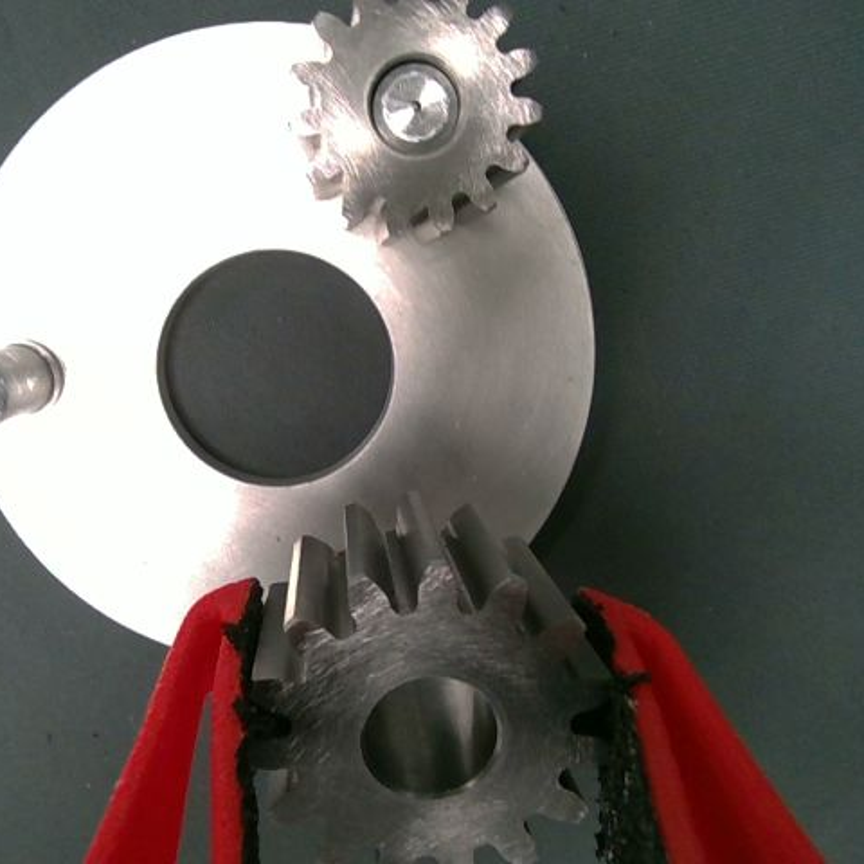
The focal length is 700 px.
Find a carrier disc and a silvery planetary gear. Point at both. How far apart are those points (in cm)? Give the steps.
Carrier disc: pixel (119, 234), depth ~ 14.1 cm
Silvery planetary gear: pixel (431, 711), depth ~ 8.4 cm
Gap across the image ~ 9.3 cm
Depth gap = 14.1 - 8.4 = 5.7 cm
Distance = sqrt(gap across the image**2 + depth gap**2) = sqrt(9.3**2 + 5.7**2) = 10.9 cm
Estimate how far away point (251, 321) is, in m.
0.151
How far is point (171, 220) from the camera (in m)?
0.140
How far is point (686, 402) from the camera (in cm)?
15.8
